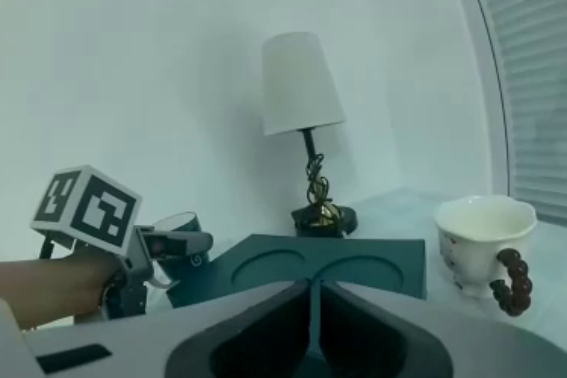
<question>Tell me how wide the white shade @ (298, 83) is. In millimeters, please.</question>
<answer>119 millimeters</answer>
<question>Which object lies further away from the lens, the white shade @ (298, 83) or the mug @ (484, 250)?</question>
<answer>the white shade</answer>
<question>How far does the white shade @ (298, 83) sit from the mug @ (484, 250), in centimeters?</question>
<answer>34.0 centimeters</answer>
